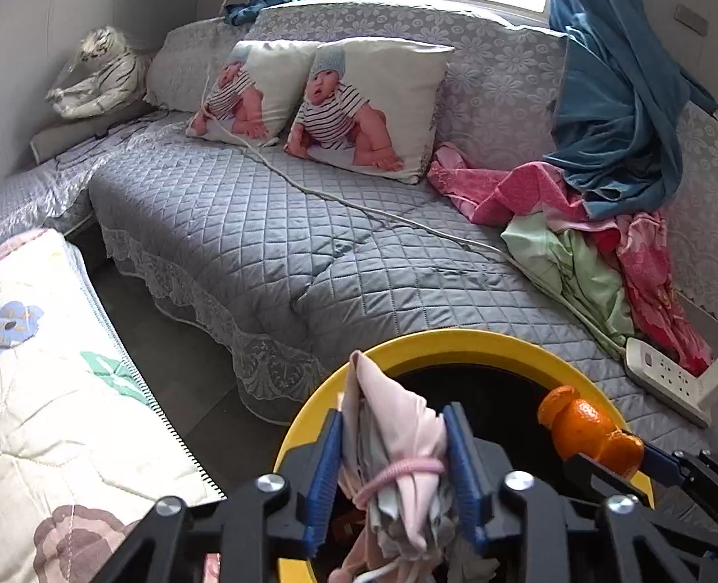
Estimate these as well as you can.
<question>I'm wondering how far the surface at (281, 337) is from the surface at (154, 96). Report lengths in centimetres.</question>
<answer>176.5 cm</answer>
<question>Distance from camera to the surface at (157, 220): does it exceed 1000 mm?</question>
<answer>no</answer>
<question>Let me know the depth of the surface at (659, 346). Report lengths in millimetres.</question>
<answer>403 mm</answer>
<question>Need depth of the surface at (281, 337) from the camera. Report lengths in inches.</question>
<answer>19.3 in</answer>
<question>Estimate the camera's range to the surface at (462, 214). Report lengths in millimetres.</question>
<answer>667 mm</answer>
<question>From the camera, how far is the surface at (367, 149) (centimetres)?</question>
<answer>75.2 cm</answer>
